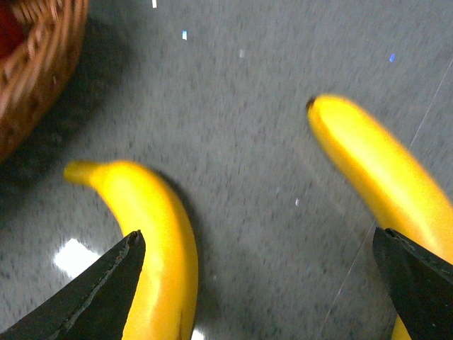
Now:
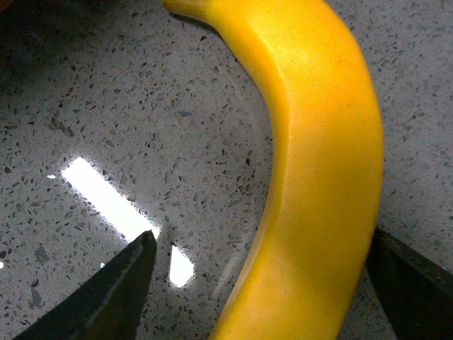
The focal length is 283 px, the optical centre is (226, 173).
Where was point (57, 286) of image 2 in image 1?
out of view
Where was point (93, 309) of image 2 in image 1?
on the gripper
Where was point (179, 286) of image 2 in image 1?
out of view
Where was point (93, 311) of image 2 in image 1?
on the gripper
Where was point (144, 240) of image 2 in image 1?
on the gripper
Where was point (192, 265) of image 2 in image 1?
out of view
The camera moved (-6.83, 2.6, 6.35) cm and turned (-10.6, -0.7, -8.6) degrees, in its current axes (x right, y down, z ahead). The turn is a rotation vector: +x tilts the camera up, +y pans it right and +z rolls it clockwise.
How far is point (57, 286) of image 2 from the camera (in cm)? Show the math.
Same point in image 1: out of view, so can't triangulate
Depth by eye ≈ 10.9 cm
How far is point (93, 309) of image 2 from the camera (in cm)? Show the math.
Same point in image 1: it moves with the camera, so can't triangulate
Depth by eye ≈ 6.4 cm
